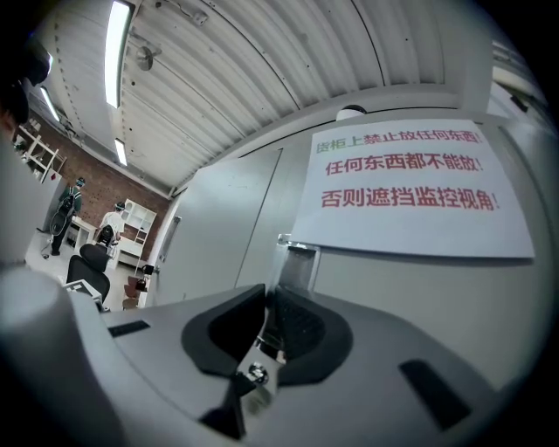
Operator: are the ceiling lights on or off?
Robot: on
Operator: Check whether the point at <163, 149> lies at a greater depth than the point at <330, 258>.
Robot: Yes.
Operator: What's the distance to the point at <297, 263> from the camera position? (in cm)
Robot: 11.7 centimetres.
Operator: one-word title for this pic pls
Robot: Cabinet
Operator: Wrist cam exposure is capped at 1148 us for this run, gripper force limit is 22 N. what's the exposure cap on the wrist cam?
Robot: 1148 us
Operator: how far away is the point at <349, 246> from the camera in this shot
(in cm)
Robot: 10.5 centimetres.
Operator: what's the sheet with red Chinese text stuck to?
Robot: the light grey cabinet front
